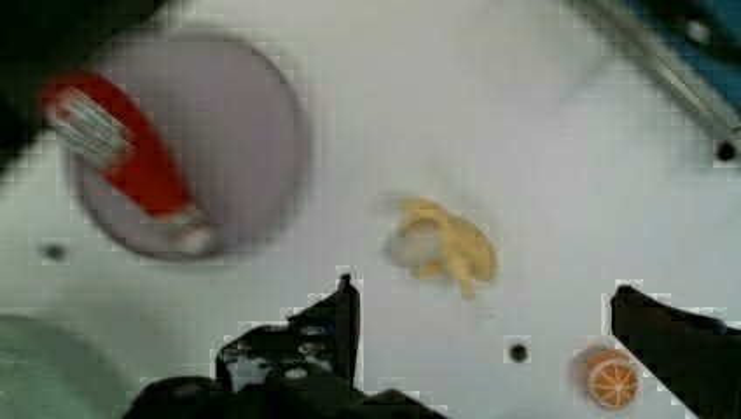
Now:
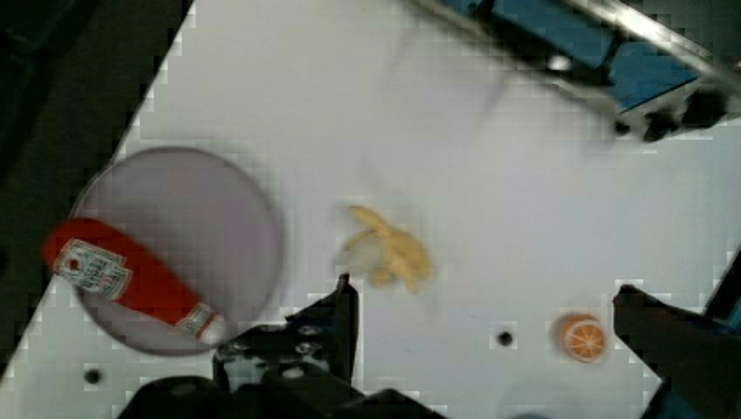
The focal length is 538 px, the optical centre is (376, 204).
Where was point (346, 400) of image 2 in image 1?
on the gripper
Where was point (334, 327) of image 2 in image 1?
on the gripper
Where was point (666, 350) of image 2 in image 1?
on the gripper
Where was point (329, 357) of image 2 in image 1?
on the gripper
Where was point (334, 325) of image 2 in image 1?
on the gripper
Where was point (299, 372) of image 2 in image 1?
on the gripper
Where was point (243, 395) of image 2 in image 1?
on the gripper
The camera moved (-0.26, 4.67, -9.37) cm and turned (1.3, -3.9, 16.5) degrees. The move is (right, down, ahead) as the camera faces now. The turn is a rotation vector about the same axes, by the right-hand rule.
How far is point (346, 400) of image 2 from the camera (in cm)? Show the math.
Same point in image 1: it moves with the camera, so can't triangulate
Estimated depth ~ 9.0 cm
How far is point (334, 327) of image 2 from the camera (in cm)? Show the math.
Same point in image 1: it moves with the camera, so can't triangulate
Estimated depth ~ 12.3 cm
